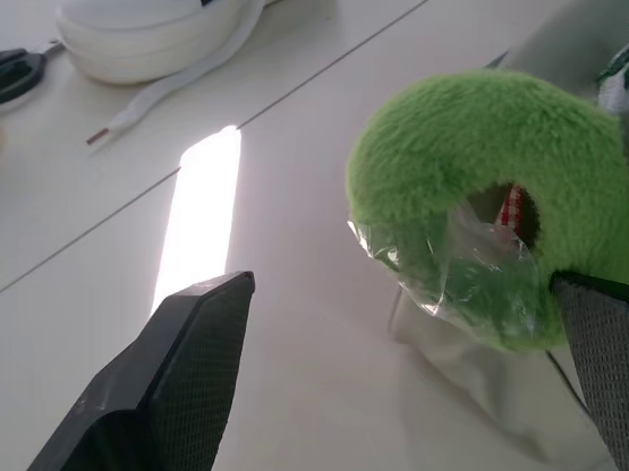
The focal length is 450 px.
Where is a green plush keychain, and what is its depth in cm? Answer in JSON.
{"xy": [465, 135], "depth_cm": 8.9}
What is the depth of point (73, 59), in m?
0.318
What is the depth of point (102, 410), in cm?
5.7
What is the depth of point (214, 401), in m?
0.077
